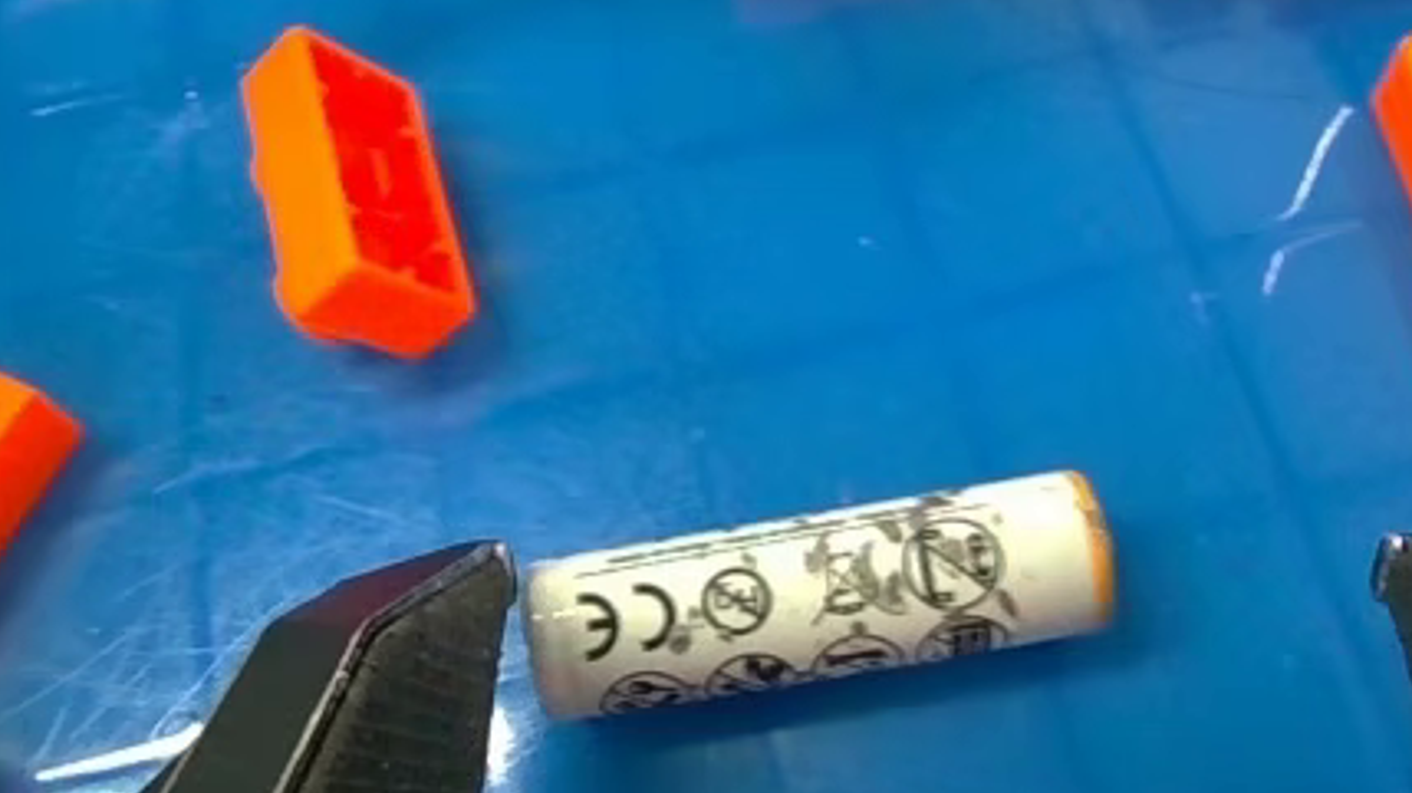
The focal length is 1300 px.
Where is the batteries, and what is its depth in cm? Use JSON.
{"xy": [817, 597], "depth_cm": 10.7}
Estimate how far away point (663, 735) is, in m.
0.115
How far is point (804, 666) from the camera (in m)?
0.109
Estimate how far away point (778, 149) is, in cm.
14.2
